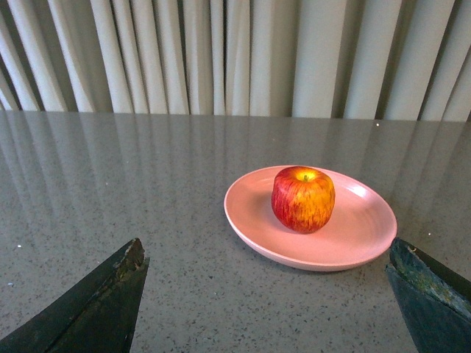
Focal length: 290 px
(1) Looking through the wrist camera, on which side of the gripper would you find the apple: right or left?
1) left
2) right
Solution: 2
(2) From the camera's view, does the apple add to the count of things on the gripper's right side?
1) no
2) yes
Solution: 2
